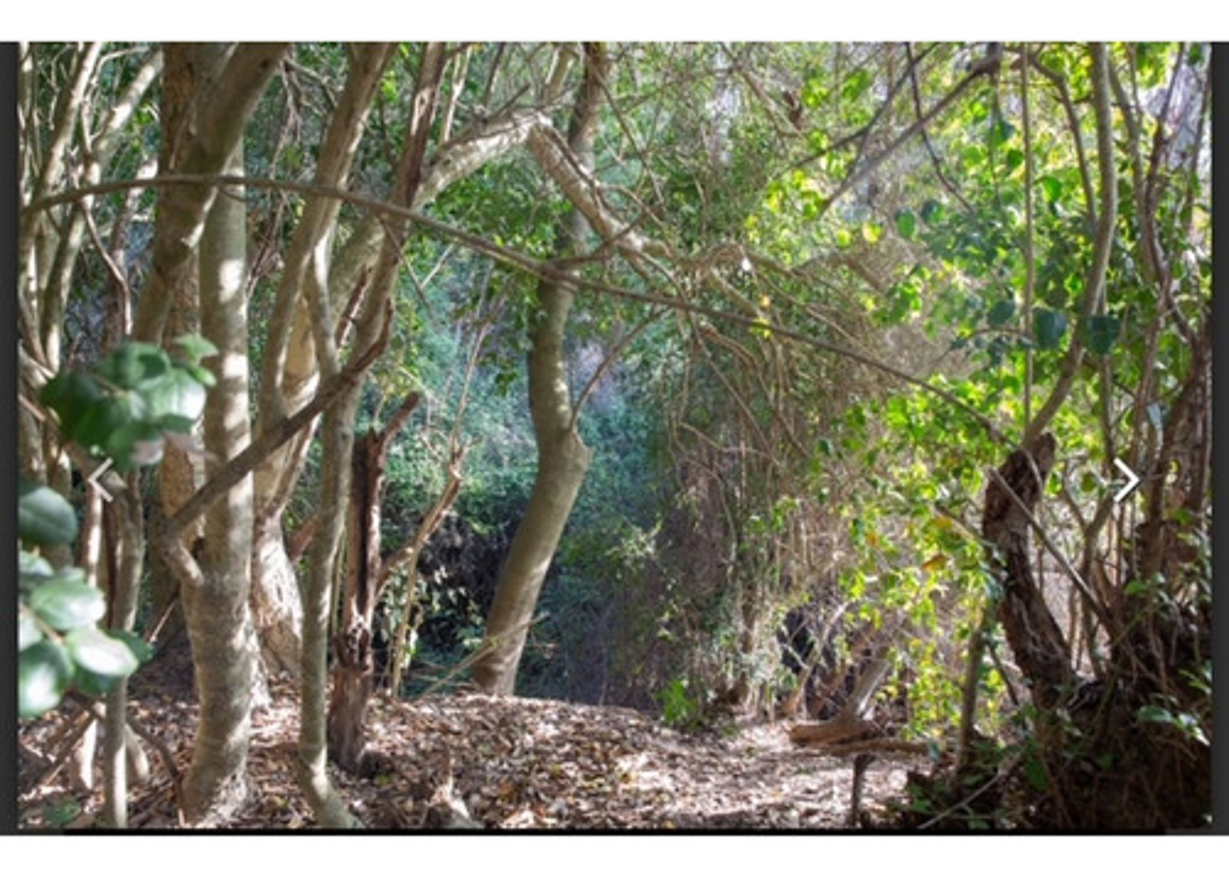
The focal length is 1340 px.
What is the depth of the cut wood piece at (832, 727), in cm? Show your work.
Edge pixels: (789, 738), (873, 722)
Real span ≈ 18.1 cm
Span in pixels = √((873 - 789)² + (738 - 722)²) = 86 px
Depth = focal length × real span / span in pixels = 1340 × 18.1 / 86 = 282.0 cm
